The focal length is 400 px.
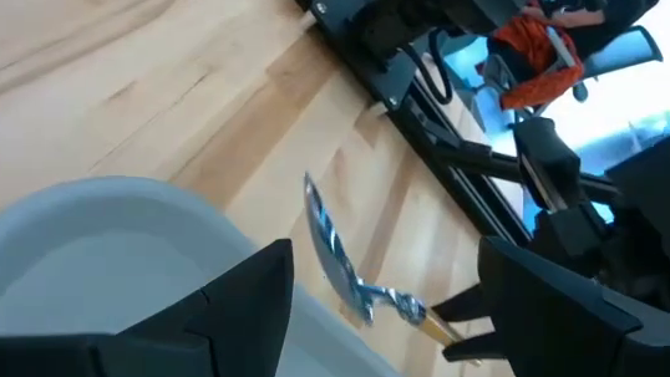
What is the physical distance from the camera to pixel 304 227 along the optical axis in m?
0.29

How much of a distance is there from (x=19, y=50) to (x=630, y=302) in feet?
0.85

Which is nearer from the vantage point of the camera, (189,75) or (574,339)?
(574,339)

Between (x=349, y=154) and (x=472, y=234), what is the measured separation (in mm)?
207

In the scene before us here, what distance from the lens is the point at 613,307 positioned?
6.4 cm

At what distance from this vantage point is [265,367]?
0.08 metres

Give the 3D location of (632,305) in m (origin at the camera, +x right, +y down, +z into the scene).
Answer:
(0.050, 0.020, 0.066)

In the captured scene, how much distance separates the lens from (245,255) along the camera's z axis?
0.744ft

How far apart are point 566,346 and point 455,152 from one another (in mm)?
378

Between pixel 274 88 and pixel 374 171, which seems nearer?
pixel 274 88

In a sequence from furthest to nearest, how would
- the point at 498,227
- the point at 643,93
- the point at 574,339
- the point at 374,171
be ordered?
the point at 643,93 → the point at 498,227 → the point at 374,171 → the point at 574,339

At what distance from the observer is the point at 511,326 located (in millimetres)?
88

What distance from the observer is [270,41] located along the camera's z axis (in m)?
0.33

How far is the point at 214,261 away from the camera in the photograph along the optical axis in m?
0.23

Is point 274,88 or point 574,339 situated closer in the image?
point 574,339

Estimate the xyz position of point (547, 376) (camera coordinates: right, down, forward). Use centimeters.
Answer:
(4.0, 3.6, 7.5)

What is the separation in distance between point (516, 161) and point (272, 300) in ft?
1.29

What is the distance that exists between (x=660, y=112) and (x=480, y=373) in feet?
12.48

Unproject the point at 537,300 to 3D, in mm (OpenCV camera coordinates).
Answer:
(40, 22, 78)

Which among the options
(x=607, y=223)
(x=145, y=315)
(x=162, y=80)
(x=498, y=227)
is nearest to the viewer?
(x=607, y=223)

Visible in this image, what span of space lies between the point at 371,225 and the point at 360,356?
0.11 meters

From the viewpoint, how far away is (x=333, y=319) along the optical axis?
0.837 feet

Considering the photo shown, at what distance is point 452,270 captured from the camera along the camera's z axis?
411 millimetres
